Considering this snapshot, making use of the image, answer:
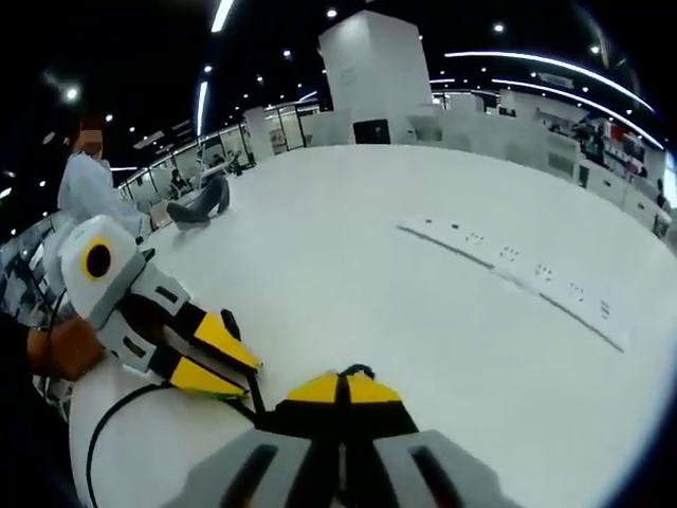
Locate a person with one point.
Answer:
[90,181]

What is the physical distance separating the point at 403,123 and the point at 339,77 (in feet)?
3.704

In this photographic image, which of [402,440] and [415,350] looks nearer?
[402,440]

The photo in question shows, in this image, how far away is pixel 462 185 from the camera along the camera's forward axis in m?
0.352

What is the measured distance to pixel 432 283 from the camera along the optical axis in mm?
178

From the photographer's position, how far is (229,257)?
285mm

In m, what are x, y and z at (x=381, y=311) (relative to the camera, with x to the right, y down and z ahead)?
(0.031, 0.032, 0.165)

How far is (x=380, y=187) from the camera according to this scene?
0.394m

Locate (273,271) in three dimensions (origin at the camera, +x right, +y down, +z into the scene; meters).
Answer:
(-0.074, 0.002, 0.235)

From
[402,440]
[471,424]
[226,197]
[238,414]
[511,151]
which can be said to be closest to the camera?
[402,440]

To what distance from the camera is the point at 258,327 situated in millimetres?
173

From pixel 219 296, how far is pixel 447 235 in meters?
0.262

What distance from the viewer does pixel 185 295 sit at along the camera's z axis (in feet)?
0.447

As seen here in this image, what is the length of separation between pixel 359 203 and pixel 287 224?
11.8 cm

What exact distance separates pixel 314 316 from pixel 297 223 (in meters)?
0.191

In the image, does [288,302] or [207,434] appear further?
[288,302]

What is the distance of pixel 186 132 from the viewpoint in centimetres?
423.5

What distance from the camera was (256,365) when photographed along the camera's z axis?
0.419ft

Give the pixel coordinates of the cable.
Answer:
(92,442)
